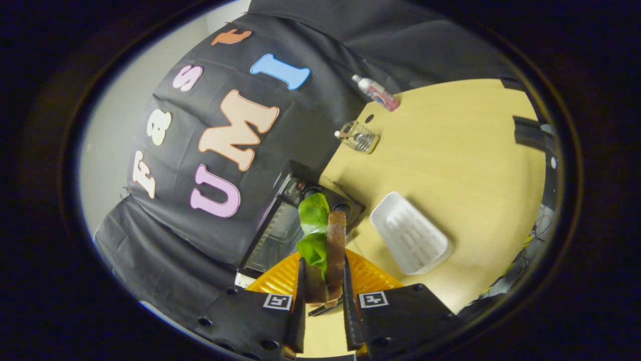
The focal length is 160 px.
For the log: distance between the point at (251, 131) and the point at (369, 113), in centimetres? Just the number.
54.7
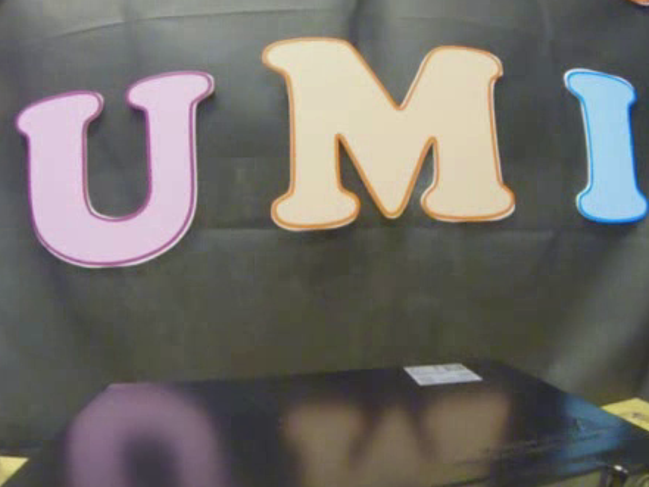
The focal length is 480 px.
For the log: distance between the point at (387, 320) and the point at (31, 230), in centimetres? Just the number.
54.0
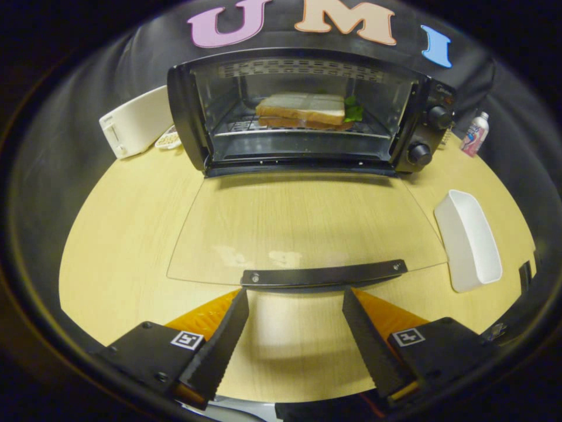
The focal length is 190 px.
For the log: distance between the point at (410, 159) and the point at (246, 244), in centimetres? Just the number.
24.2
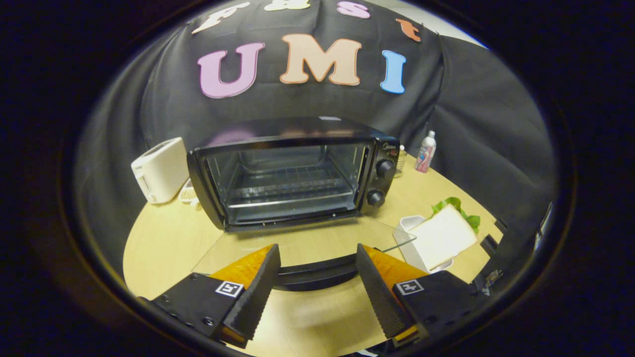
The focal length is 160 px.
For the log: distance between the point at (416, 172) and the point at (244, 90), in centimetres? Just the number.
78.4
